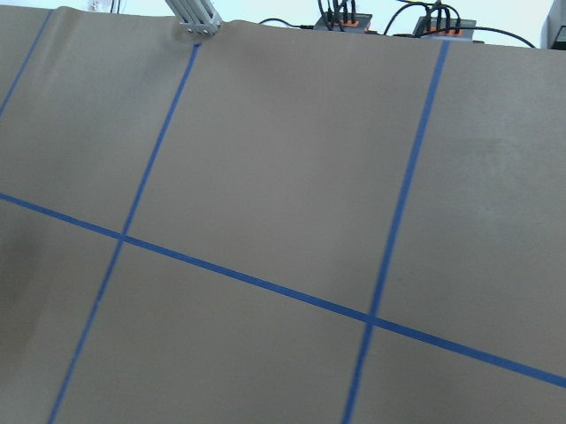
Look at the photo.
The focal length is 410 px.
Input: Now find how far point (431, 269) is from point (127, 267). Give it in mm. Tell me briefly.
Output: A string stretched from point (127, 267) to point (431, 269) would measure 432 millimeters.
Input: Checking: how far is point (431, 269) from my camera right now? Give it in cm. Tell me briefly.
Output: From the viewpoint of this photo, point (431, 269) is 49.4 centimeters away.
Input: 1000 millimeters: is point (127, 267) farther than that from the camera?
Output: no
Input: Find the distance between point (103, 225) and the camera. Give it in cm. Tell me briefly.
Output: Point (103, 225) has a depth from the camera of 65.3 centimeters.
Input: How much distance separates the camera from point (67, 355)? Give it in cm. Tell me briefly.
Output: In camera coordinates, point (67, 355) has a depth of 60.2 centimeters.
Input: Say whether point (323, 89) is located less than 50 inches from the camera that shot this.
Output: yes
